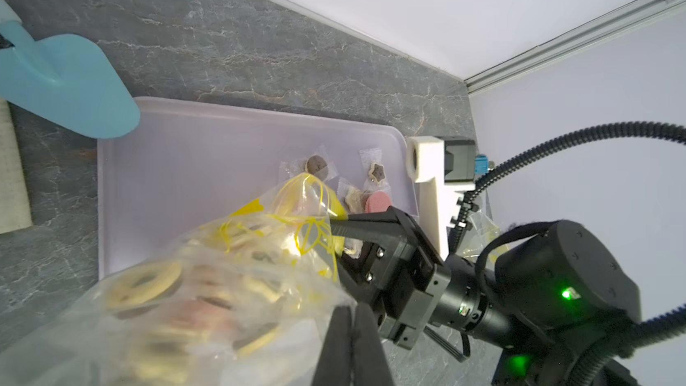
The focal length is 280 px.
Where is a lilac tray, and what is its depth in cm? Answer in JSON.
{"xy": [201, 156], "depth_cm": 25.9}
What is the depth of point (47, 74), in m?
0.198
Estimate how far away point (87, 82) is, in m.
0.211
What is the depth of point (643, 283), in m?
0.502
